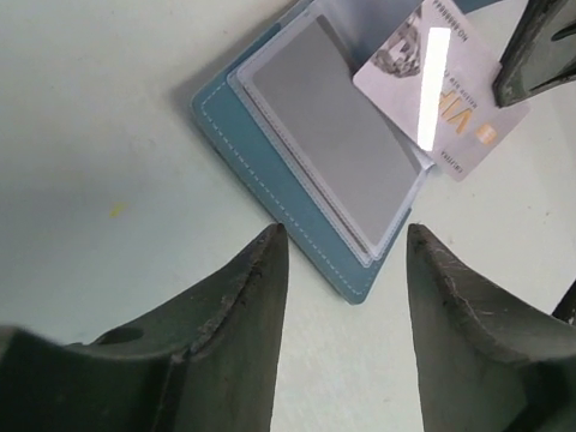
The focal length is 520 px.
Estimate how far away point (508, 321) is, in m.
0.079
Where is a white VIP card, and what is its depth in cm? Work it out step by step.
Location: (429, 76)
Opposite edges: (403, 130), (486, 46)
Span in pixels = √((486 − 403)² + (130 − 46)²) = 118 px
True span ≈ 5.3 cm
Distance = focal length × true span ÷ span in pixels = 520 × 5.3 ÷ 118 = 23.4 cm
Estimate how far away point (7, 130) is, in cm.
13.7
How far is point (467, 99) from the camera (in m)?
0.242
